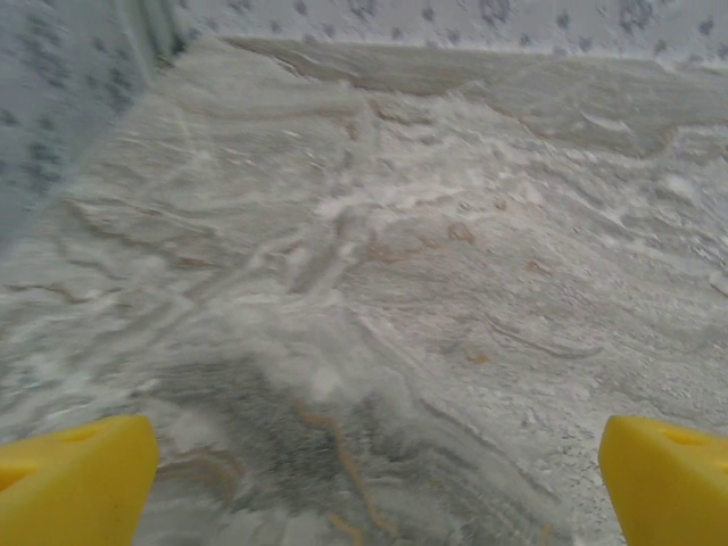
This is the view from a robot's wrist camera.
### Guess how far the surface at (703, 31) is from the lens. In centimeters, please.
About 37.2 centimeters

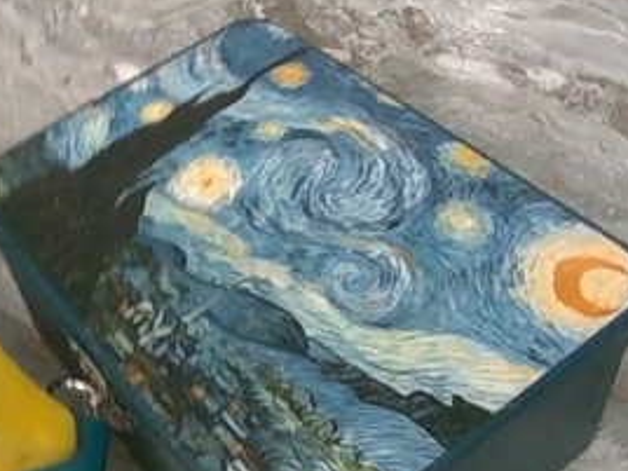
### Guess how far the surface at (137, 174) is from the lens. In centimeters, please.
About 28.6 centimeters

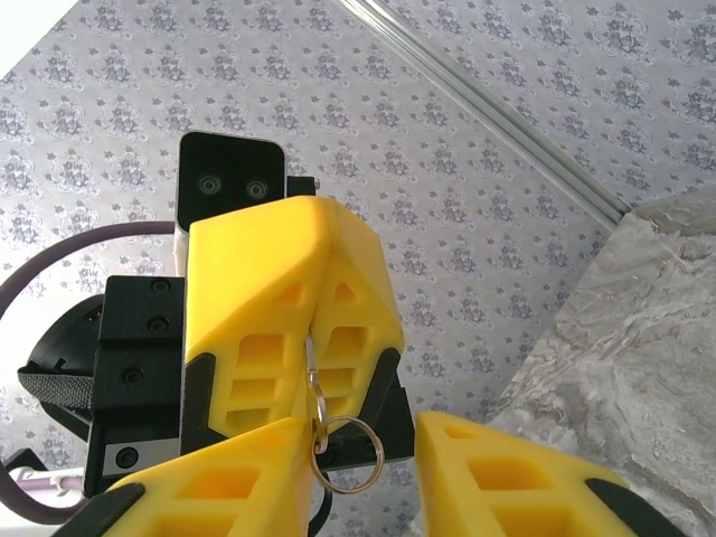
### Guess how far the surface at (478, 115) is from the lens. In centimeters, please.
About 77.3 centimeters

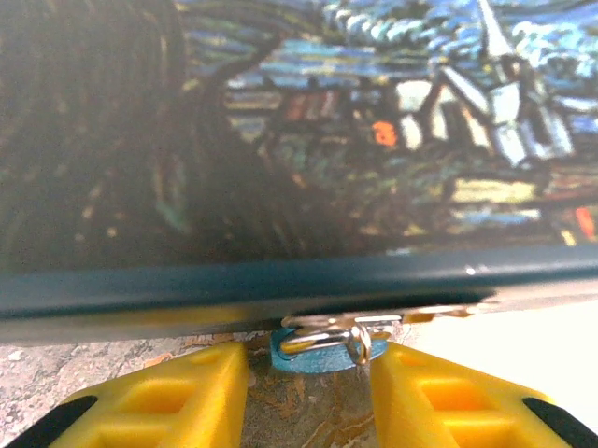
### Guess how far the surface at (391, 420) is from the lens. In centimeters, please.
About 7.4 centimeters

